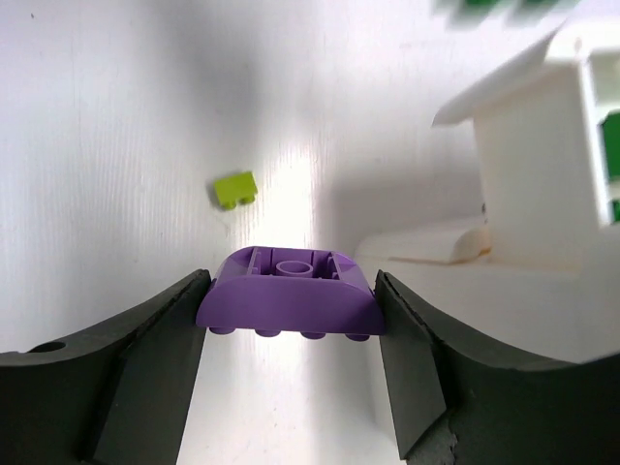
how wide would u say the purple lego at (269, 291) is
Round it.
About 5 cm
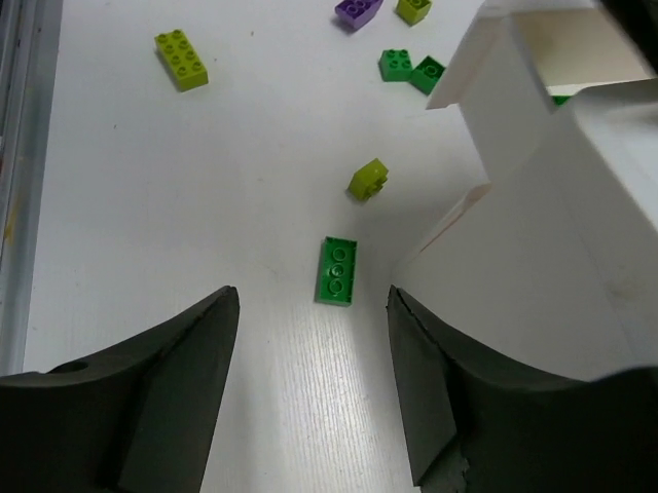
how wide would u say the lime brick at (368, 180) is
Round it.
About 3 cm
